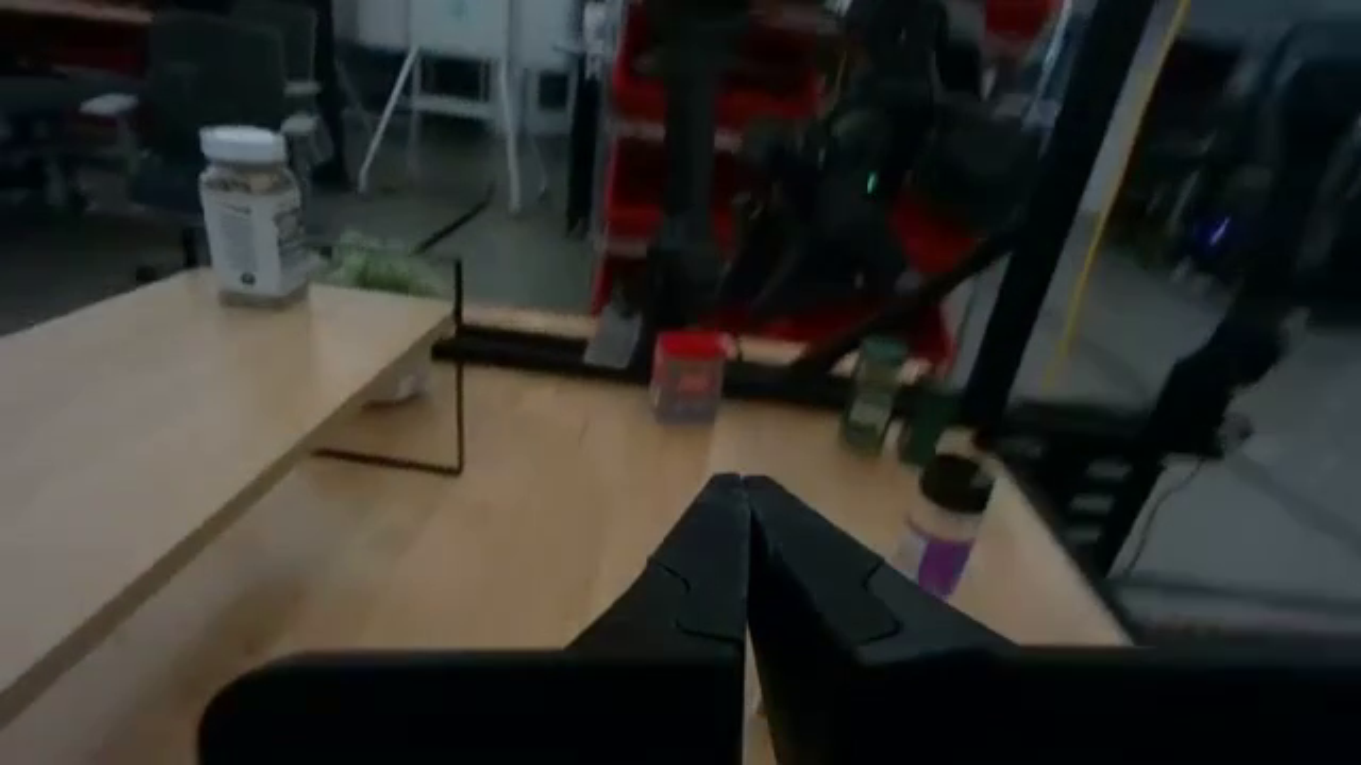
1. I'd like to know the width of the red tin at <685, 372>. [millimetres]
The red tin at <685, 372>: about 70 millimetres.
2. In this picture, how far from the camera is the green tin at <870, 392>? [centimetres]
Somewhere near 65.8 centimetres.
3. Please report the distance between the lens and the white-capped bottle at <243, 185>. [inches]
Roughly 16.3 inches from the viewpoint.
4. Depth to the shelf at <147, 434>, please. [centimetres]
It's 30.7 centimetres away.
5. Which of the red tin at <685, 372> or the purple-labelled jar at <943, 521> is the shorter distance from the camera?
Looks like the purple-labelled jar.
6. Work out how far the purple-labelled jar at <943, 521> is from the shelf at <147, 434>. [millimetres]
Around 437 millimetres, point to point.
